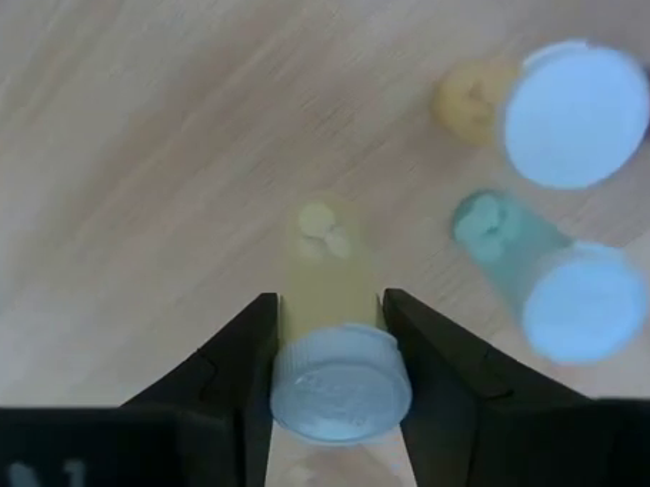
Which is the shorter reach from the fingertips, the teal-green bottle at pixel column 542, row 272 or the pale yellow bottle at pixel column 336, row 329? The pale yellow bottle.
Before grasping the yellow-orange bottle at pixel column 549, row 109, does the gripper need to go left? No.
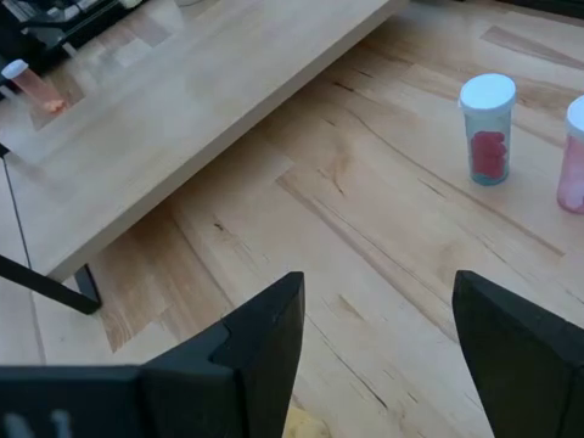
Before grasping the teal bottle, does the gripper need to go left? No.
